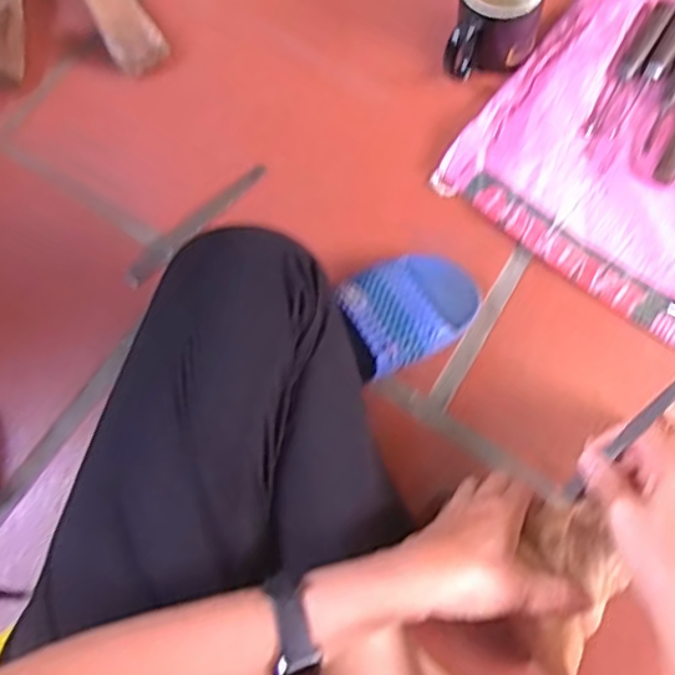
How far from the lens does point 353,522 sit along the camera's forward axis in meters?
0.467

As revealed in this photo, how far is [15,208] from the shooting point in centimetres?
70.8

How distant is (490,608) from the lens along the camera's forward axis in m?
0.444

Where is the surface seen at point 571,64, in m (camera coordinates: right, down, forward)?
(0.234, -0.273, 0.642)

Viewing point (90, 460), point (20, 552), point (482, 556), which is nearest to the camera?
point (482, 556)

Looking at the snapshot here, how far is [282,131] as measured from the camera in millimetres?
686

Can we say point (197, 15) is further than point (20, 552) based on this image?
Yes

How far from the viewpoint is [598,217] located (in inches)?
24.00

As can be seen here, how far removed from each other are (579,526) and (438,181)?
315 mm

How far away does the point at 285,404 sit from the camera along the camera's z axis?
470 millimetres

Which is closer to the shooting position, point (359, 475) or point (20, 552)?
point (359, 475)

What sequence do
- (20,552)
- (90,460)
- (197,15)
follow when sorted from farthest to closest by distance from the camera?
1. (197,15)
2. (20,552)
3. (90,460)

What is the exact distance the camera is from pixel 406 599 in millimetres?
434

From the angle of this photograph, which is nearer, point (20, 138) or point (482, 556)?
point (482, 556)

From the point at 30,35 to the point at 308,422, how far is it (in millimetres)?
540

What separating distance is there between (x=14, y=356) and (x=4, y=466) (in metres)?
0.093

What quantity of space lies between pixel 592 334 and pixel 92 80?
551 mm

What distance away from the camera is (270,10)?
71.5cm

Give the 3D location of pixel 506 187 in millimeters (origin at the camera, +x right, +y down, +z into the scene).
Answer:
(156, -141, 618)

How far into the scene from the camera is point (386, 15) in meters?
0.694

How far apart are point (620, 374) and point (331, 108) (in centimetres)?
37.1

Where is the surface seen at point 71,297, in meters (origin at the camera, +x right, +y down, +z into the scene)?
(-0.241, -0.045, 0.675)

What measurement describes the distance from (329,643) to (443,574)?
0.243 feet
